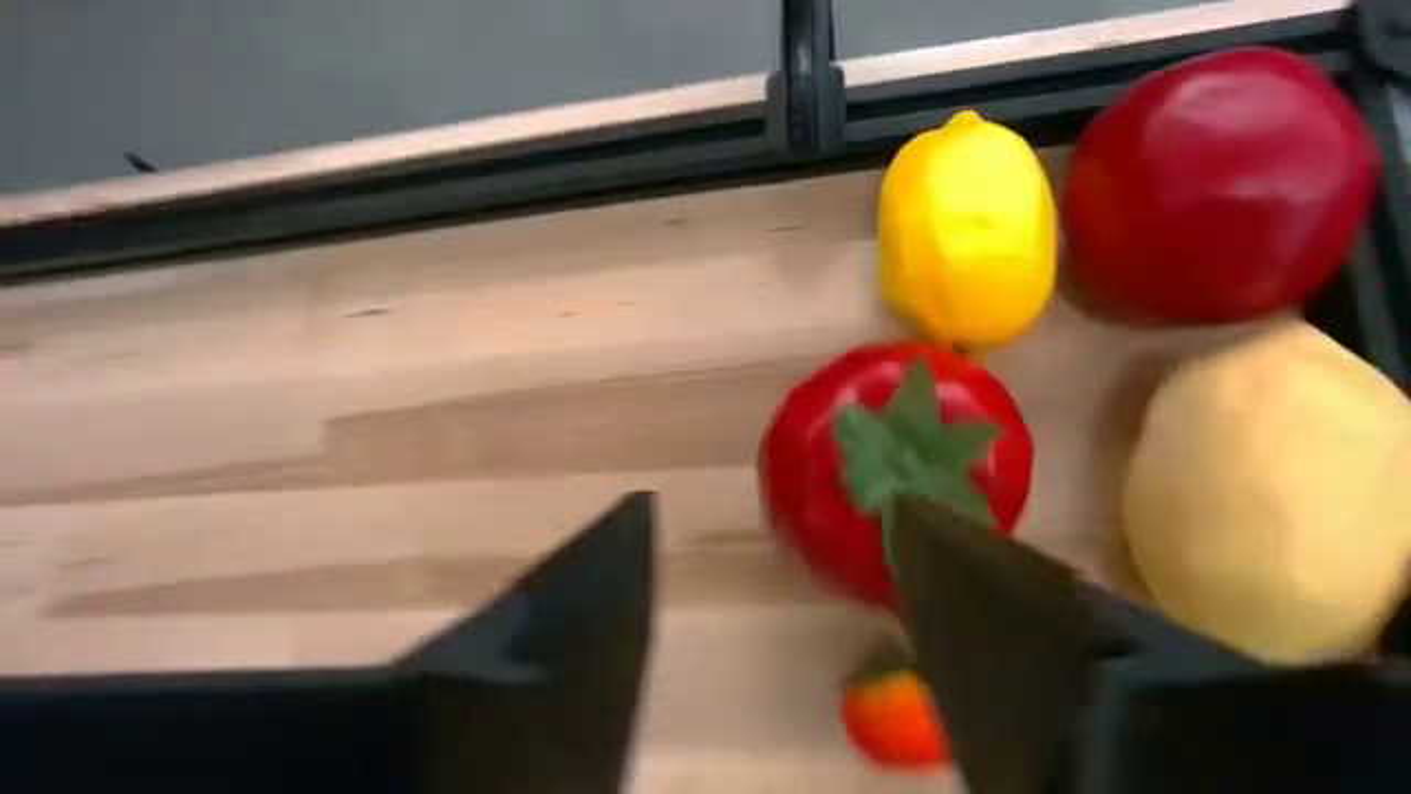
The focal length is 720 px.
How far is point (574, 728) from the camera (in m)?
0.064
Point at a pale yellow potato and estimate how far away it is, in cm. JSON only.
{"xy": [1266, 486], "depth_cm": 15.5}
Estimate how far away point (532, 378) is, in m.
0.251
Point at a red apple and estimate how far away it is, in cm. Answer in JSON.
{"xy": [1213, 188], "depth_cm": 16.9}
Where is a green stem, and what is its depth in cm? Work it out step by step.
Pixel: (896, 462)
Endpoints: (854, 503), (984, 424)
Size in the image = sqrt((984 - 854)^2 + (503 - 424)^2) = 152 px
Actual size: about 3.4 cm
Distance from the camera = focal length * actual size / size in the image = 720 * 3.4 / 152 = 16.1 cm
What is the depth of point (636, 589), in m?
0.086
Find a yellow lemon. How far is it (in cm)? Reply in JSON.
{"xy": [966, 221], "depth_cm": 18.7}
